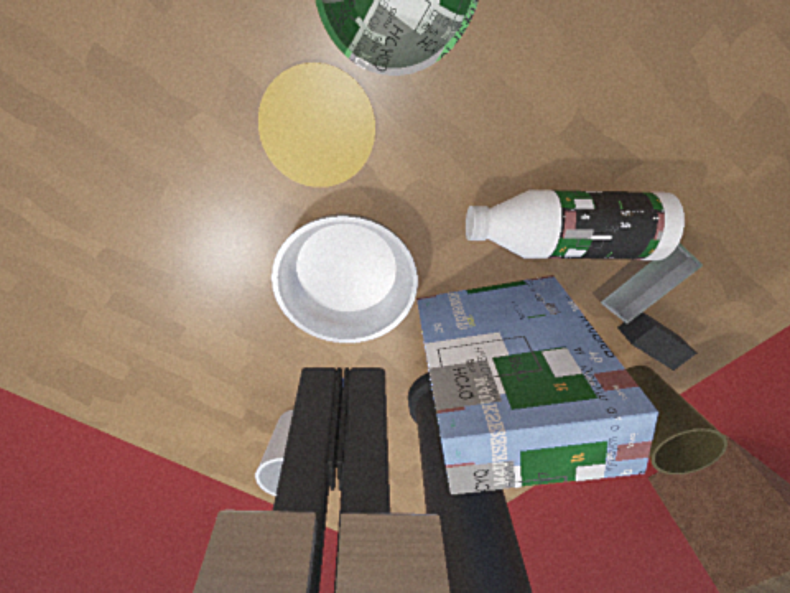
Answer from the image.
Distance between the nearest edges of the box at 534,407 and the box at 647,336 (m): 0.071
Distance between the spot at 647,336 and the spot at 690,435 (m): 0.121
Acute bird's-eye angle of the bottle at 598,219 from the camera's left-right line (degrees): 3
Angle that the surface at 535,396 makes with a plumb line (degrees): 0
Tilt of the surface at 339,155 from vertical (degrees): 90
